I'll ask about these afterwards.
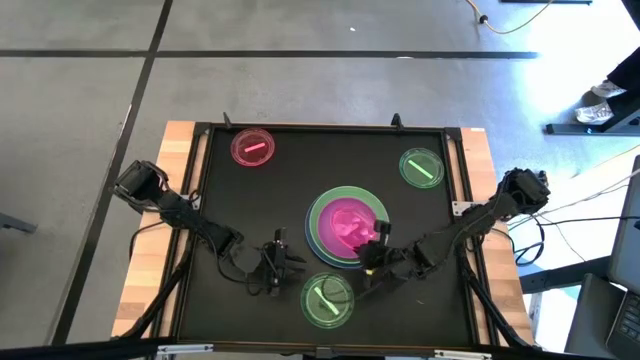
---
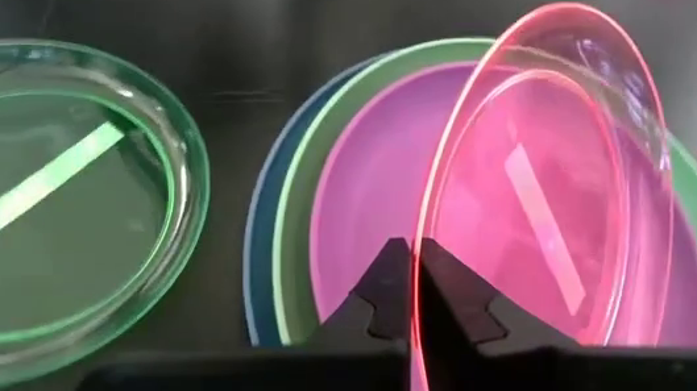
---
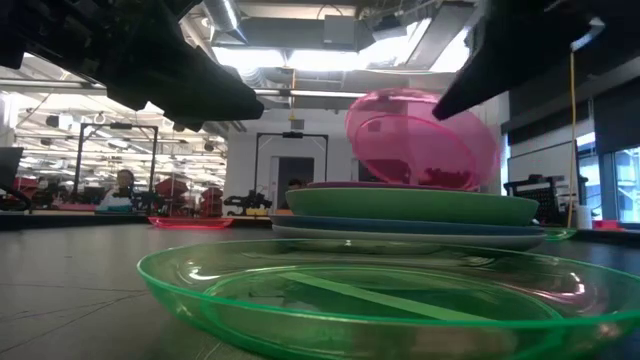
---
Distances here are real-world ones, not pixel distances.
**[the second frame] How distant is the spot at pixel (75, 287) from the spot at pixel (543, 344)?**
Best guess: 20.0 cm.

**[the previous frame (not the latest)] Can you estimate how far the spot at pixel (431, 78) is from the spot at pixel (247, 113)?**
Around 10.5 cm, point to point.

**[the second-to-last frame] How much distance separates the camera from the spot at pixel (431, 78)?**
23.0 cm or so.

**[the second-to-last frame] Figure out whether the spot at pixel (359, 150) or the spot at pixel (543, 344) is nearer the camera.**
The spot at pixel (543, 344), it seems.

